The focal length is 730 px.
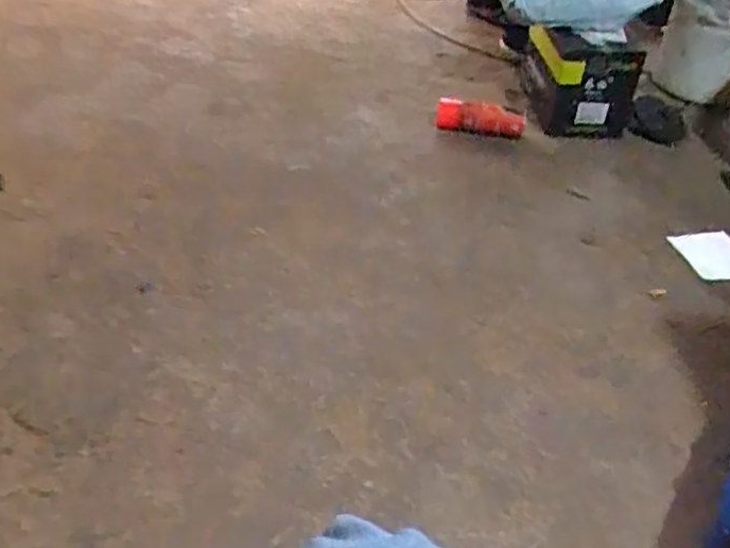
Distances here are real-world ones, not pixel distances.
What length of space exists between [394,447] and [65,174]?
822 mm

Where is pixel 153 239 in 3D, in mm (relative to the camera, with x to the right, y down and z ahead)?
(-352, -57, 1226)

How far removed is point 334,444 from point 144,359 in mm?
315

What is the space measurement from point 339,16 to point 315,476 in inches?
55.03

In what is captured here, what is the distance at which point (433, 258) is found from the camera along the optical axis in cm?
132.2

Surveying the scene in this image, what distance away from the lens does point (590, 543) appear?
88.7cm

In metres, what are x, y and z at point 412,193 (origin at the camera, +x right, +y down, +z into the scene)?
(0.098, -0.166, 1.508)

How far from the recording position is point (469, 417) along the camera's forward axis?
1.047 metres

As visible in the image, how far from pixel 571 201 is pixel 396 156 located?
15.35 inches

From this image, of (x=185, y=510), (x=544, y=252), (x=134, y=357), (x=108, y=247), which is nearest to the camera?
(x=185, y=510)

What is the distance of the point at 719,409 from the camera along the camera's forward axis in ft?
3.591

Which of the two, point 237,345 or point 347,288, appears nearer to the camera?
point 237,345

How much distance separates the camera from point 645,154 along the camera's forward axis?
1601mm

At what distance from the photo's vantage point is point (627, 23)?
1.636 m

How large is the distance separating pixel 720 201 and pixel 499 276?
1.822 ft

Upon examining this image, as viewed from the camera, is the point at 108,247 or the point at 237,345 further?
the point at 108,247

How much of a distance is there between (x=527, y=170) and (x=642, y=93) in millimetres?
443

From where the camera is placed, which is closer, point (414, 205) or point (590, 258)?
point (590, 258)

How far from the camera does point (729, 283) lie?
4.335 ft

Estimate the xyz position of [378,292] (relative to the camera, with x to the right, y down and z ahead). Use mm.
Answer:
(23, 31, 1225)

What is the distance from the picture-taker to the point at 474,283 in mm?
1280

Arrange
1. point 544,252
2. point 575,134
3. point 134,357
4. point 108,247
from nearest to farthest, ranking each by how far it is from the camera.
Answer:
point 134,357 < point 108,247 < point 544,252 < point 575,134

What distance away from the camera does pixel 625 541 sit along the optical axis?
89.7cm
